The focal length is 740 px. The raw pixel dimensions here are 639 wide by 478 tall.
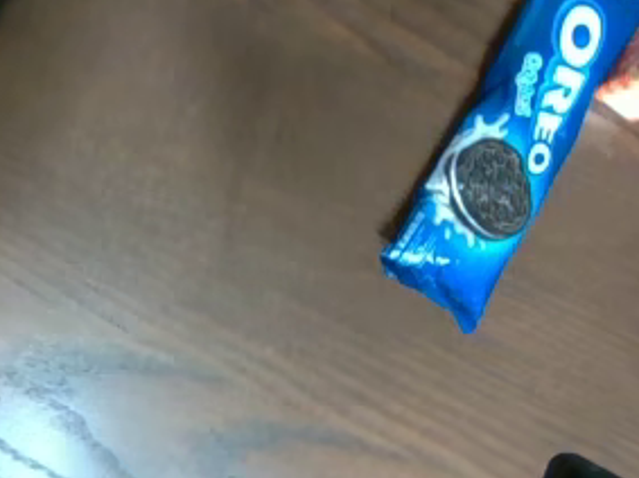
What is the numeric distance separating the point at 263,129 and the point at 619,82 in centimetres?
17.4

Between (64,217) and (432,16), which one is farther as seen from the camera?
(432,16)

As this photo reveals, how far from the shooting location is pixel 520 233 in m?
0.37

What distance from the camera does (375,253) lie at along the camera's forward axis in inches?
15.05

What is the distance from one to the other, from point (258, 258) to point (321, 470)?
0.11 m

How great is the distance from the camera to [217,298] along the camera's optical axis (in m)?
0.36

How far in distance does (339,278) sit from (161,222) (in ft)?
0.31

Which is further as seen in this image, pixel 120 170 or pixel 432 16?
pixel 432 16

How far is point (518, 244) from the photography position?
39.9 cm

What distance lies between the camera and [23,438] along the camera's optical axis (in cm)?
33.8

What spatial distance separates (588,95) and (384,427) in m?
0.19

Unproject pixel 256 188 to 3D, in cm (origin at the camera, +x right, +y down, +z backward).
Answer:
(-3.3, -2.5, -37.0)

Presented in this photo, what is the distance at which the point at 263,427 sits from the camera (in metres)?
0.37

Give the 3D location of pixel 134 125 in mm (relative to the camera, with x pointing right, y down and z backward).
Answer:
(-93, -57, -357)

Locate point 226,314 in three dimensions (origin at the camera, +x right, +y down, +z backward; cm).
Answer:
(-4.7, 3.8, -36.4)

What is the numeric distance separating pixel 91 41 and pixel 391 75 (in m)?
0.15

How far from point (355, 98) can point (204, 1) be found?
9.1cm

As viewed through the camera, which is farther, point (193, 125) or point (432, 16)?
point (432, 16)

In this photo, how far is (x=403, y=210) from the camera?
1.268 feet

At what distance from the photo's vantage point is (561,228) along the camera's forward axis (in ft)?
1.33

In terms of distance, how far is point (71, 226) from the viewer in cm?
34.8
